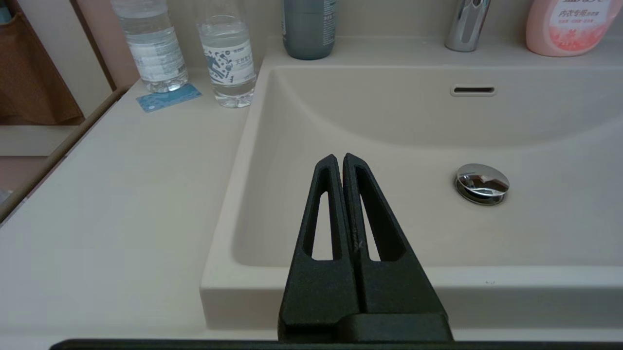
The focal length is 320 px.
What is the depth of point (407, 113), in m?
0.456
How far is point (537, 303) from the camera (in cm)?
19.3
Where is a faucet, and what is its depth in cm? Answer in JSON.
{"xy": [464, 39], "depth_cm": 45.2}
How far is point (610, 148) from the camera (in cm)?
43.4
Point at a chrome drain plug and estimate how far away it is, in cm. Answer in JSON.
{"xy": [481, 183], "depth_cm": 40.8}
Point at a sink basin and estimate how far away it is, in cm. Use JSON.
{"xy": [520, 256], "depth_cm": 33.9}
